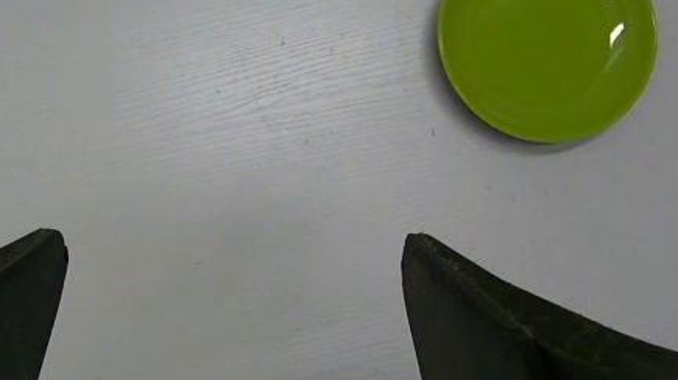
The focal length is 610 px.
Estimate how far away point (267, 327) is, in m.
0.433
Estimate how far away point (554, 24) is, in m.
0.432
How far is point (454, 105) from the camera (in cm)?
43.8
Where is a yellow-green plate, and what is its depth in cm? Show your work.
Pixel: (546, 30)
Opposite edges: (438, 35), (655, 35)
Span in pixels = 655 − 438 = 217 px
Physical span ≈ 15.0 cm
Depth = focal length × physical span / span in pixels = 610 × 15.0 / 217 = 42.2 cm
